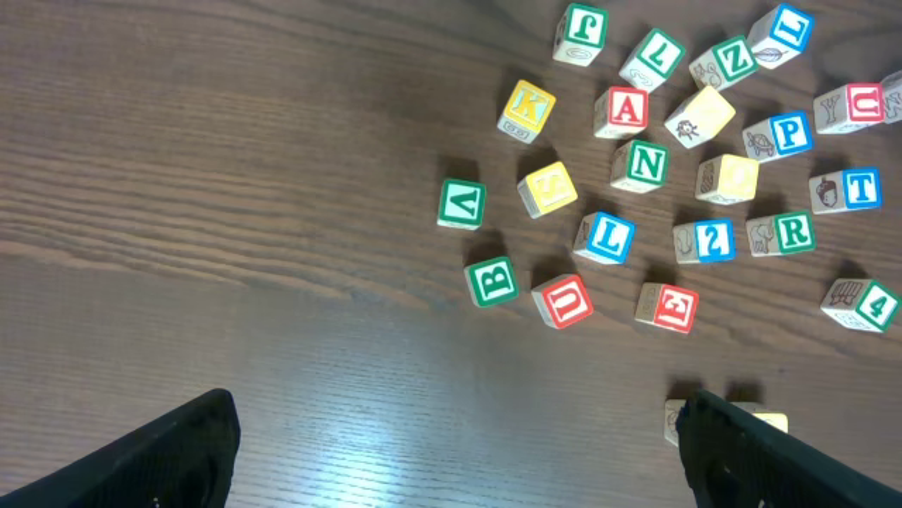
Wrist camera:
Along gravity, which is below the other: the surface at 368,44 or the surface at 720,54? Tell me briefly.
The surface at 368,44 is lower.

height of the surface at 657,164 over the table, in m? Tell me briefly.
It's 0.03 meters up.

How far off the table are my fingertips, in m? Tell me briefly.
The tips are 0.25 meters up.

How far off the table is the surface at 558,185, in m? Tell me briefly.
It's 0.03 meters up.

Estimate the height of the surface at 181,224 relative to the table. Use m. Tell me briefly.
It's 0.00 meters up.

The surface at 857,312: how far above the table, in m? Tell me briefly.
Its height is 0.03 meters.

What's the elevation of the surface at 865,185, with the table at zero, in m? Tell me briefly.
It's 0.03 meters up.

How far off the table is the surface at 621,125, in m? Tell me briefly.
Its height is 0.03 meters.

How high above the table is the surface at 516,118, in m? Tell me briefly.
It's 0.03 meters up.

